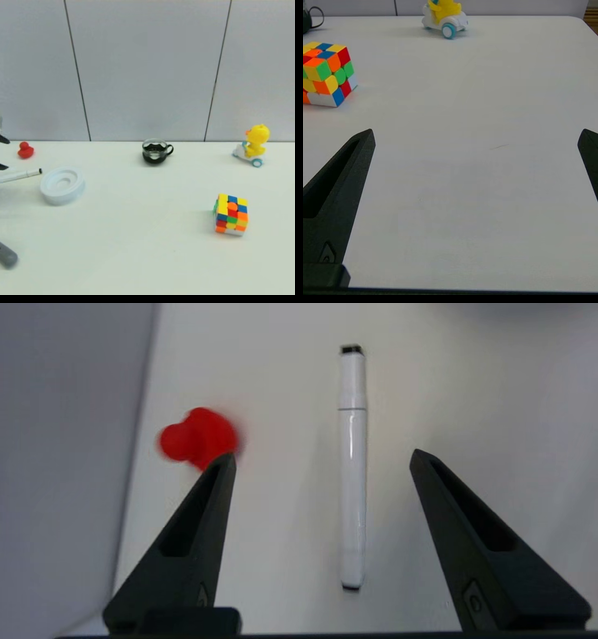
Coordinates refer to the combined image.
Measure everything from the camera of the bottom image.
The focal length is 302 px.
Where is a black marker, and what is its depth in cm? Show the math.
Position in the image: (352, 466)
Edges: (352, 345), (355, 589)
Size in pixels = √((355 - 352)² + (589 - 345)²) = 244 px
Physical size ≈ 16.8 cm
Depth = focal length × physical size / size in pixels = 302 × 16.8 / 244 = 20.8 cm
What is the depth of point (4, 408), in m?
0.186
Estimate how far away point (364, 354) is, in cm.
19.1
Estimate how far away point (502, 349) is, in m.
0.162
